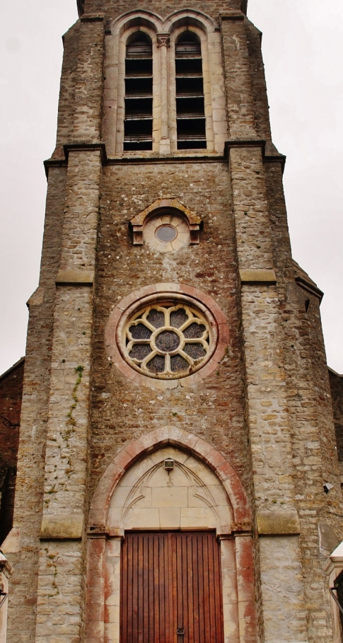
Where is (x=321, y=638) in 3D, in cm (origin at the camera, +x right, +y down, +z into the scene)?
(210, 444, 1075)

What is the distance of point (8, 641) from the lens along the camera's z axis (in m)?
10.9

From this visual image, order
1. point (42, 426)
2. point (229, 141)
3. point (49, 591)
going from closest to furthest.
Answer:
point (49, 591) → point (42, 426) → point (229, 141)

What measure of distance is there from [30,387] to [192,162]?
5.50 meters

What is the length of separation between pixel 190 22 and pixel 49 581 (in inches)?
496

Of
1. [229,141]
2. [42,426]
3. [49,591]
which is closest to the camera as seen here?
[49,591]

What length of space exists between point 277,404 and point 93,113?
7105 millimetres

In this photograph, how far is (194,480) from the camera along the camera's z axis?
12053mm

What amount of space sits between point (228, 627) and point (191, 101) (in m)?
10.7

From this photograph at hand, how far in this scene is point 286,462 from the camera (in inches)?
448

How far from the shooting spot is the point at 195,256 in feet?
45.7

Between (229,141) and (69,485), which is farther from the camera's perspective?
(229,141)

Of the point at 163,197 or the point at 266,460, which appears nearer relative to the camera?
the point at 266,460

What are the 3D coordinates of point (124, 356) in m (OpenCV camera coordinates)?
(-0.79, 0.58, 12.93)

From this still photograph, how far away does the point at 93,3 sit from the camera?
57.7ft

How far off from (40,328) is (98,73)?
571cm

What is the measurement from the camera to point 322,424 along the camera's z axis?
42.4 ft

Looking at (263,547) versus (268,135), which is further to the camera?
(268,135)

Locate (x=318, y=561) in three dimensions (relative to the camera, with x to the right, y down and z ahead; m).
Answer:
(2.16, 3.52, 11.28)

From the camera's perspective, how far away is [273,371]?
12.1m

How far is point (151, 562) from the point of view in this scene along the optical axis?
11527mm

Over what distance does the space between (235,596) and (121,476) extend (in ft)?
8.06

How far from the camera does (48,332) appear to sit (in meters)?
13.5
